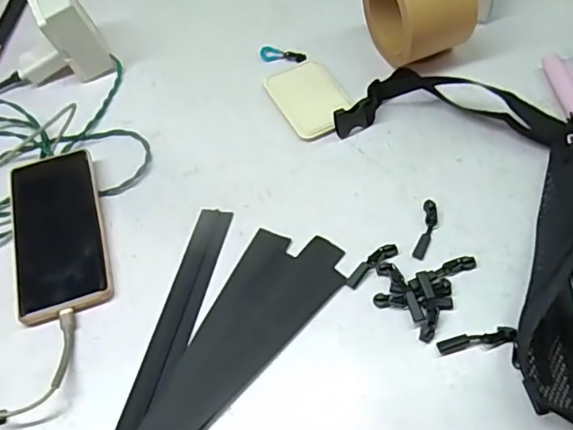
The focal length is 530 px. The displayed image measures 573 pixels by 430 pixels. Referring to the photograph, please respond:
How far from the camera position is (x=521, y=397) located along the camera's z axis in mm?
371

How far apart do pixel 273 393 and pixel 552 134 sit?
1.082ft

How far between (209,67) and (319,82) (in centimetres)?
14.5

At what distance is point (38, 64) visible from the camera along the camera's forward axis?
0.604 m

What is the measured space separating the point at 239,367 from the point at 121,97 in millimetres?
341

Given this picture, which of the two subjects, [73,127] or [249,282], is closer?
[249,282]

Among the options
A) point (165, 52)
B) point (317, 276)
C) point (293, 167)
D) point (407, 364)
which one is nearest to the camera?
point (407, 364)

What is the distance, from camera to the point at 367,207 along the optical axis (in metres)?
0.477

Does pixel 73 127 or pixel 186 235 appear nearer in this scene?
pixel 186 235

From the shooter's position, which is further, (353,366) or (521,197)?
(521,197)

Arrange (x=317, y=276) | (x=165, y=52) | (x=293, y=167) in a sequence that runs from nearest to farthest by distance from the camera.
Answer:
1. (x=317, y=276)
2. (x=293, y=167)
3. (x=165, y=52)

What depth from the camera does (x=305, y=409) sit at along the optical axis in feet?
1.263

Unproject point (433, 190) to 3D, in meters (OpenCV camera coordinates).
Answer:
(0.133, -0.023, 0.475)

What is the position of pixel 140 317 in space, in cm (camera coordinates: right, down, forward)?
(-11.9, 8.4, 43.9)

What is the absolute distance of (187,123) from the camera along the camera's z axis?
1.860ft

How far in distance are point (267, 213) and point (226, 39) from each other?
0.275 metres

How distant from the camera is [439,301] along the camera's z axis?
415 millimetres

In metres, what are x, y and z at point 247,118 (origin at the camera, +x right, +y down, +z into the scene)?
(-0.041, -0.101, 0.558)

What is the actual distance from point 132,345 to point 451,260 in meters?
0.265

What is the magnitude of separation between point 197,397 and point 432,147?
30.6cm

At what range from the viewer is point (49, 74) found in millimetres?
616

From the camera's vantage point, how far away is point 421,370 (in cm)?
39.1

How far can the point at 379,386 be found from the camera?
0.386m
